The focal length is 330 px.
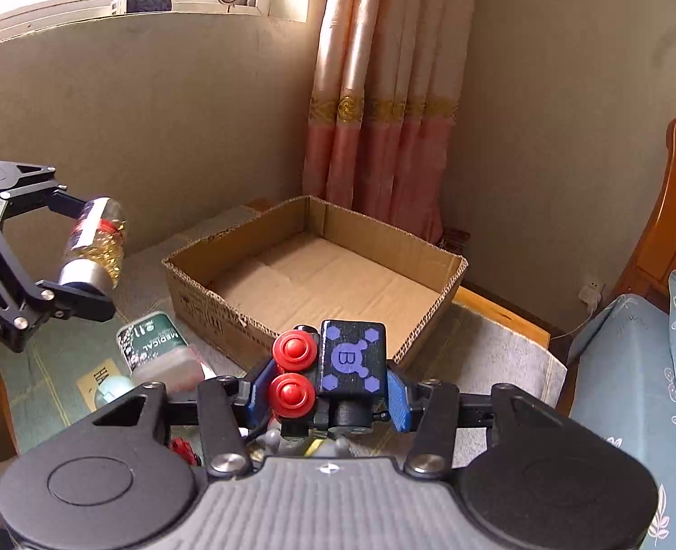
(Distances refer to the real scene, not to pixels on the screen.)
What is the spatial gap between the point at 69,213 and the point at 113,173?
235 mm

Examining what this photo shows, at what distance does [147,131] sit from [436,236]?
38.48 inches

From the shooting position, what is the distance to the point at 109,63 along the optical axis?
0.30 meters

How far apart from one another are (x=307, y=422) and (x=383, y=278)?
342 millimetres

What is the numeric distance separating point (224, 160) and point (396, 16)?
1.436ft

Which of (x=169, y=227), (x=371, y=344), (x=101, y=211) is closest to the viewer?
(x=371, y=344)

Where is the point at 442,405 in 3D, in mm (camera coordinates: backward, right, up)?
(-81, 28, -34)

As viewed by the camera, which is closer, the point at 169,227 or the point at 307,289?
the point at 307,289

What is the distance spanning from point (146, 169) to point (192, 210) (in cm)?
12.4

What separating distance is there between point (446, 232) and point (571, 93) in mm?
710

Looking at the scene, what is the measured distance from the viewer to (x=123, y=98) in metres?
0.34

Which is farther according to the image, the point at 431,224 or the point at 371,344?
the point at 431,224

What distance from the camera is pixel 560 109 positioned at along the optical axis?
82.5cm

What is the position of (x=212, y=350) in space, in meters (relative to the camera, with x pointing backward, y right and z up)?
(-0.335, -0.133, -0.080)

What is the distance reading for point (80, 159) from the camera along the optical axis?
33.4 cm

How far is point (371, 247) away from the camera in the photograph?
0.47 m

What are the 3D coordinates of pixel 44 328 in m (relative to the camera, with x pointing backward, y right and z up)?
(-0.309, -0.379, -0.065)

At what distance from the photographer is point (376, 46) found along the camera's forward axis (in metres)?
0.54

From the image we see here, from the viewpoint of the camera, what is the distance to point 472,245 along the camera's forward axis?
4.096ft

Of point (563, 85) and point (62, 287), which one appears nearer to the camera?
point (62, 287)

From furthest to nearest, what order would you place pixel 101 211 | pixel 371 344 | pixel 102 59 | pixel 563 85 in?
pixel 563 85
pixel 102 59
pixel 101 211
pixel 371 344

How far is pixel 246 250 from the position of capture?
0.43m

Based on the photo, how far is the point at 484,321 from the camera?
16.42 inches
